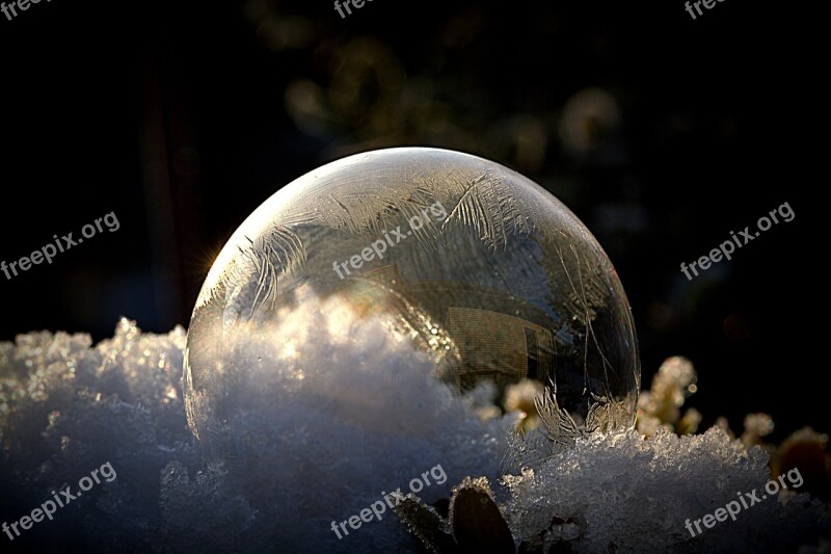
Let me know the depth of the translucent sphere.
0.202 m.
I'm about to grab the translucent sphere. How wide is it?
0.069 m.
